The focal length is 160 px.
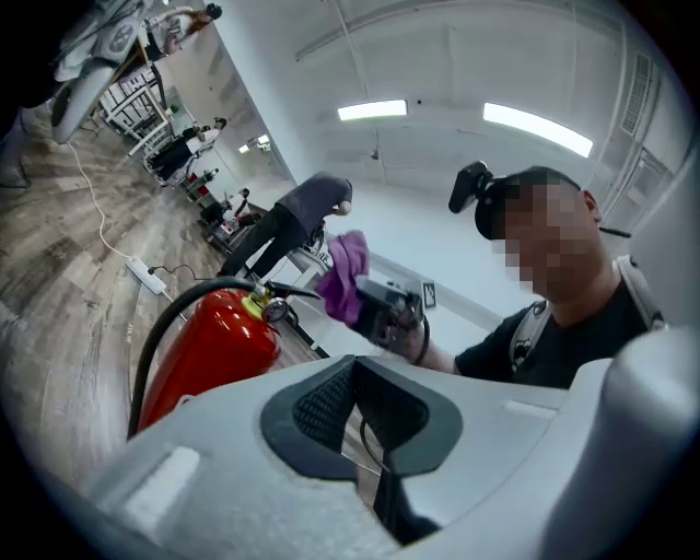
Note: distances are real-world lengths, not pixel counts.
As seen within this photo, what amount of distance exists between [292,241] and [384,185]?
2549 millimetres

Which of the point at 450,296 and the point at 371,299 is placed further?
the point at 450,296

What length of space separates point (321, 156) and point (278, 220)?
10.810 ft

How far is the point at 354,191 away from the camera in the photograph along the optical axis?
313.0cm

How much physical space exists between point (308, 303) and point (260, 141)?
5154mm

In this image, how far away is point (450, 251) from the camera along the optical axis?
6.374 feet

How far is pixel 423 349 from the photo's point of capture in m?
0.280

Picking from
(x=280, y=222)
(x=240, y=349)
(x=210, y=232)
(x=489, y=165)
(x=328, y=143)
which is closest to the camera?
(x=240, y=349)

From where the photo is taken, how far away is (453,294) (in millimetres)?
1701

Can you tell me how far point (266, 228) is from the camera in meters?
1.133

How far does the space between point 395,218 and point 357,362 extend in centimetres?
264.5

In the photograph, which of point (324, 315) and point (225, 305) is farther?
point (324, 315)

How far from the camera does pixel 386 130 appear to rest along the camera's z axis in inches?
88.21

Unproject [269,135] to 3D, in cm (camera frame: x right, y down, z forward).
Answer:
(-160.8, -270.4, 239.5)

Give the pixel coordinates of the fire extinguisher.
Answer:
(213, 353)

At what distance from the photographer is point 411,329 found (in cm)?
25.5

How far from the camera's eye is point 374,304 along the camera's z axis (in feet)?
0.810

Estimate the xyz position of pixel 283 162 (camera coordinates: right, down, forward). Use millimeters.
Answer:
(-1462, -2385, 2928)
